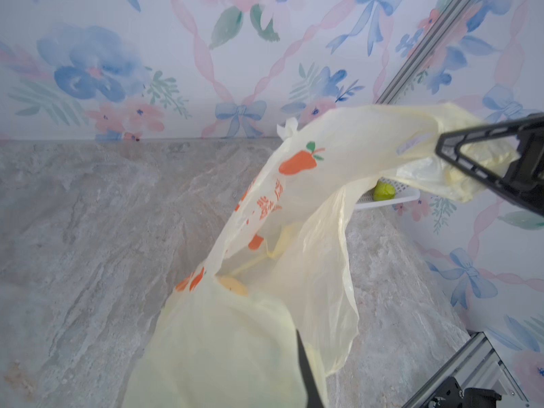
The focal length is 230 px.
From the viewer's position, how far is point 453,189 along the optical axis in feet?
0.591

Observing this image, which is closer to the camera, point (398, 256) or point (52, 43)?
point (52, 43)

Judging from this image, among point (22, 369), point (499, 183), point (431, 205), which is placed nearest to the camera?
point (499, 183)

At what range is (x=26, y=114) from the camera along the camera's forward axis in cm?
46.4

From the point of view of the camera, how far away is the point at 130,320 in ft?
1.283

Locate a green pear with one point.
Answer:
[384, 191]

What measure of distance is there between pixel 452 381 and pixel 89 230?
33.35 inches

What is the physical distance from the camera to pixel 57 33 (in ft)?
1.278

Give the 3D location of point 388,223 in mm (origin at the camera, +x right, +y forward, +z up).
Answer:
(379, 716, -60)

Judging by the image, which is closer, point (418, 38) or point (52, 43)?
point (52, 43)

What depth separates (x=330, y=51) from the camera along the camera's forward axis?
58.9cm

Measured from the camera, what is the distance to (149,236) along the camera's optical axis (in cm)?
46.5

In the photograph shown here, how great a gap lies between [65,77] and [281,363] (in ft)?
1.915

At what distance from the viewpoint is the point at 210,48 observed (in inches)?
19.35

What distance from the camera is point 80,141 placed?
520 mm

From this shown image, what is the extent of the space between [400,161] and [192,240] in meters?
0.419

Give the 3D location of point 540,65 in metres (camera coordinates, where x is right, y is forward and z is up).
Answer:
(0.598, 0.473, 0.288)

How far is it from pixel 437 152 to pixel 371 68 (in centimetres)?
63.4
